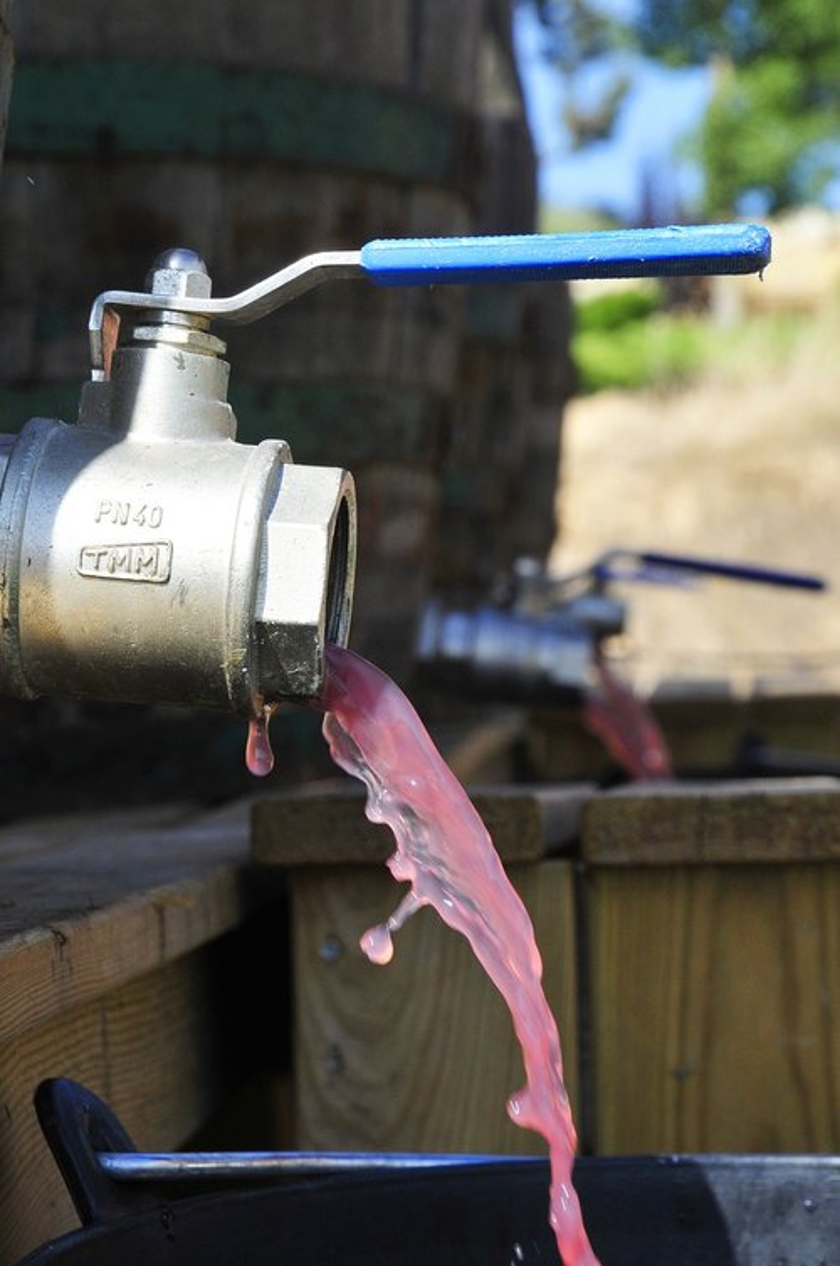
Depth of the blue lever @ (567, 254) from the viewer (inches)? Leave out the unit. 34.5
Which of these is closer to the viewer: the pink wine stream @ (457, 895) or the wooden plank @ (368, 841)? pink wine stream
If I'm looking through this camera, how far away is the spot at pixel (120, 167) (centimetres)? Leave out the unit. 154.3
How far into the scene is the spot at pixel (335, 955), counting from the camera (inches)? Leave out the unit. 46.9
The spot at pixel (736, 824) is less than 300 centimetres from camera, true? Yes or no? yes
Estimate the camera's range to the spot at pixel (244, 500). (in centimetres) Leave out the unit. 88.9
